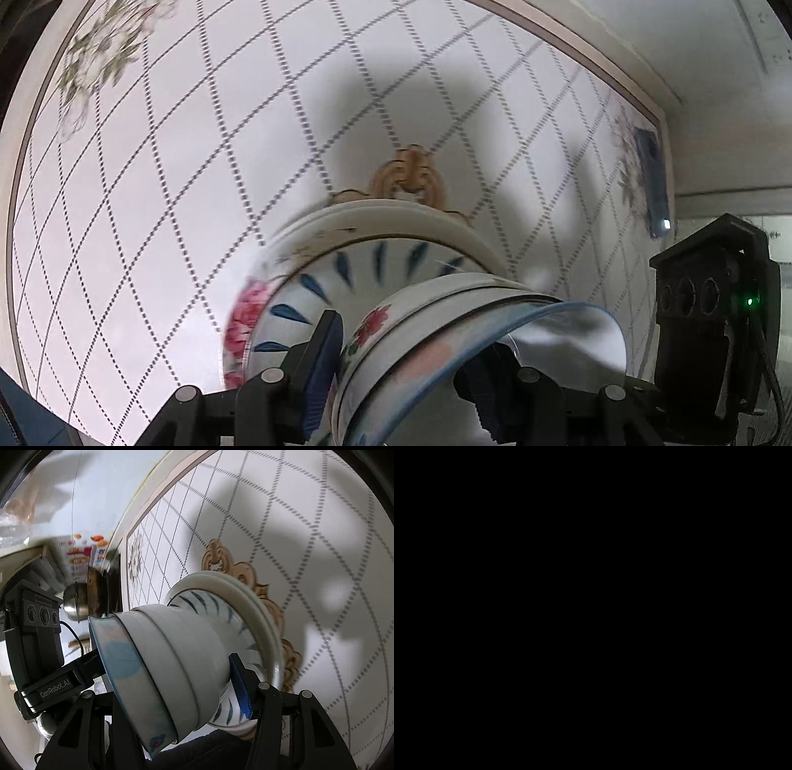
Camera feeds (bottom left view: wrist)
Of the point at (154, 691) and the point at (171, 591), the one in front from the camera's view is the point at (154, 691).
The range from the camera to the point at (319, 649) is 10.4 cm.
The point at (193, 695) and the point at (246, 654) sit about 8.5 cm from each other.
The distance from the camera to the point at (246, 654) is 14.2 cm.
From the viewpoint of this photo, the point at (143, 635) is 7.2 cm away.
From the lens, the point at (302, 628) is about 11.7 cm away.
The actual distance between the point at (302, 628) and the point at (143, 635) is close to 13.3 cm.
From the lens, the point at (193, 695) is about 7.4 cm away.
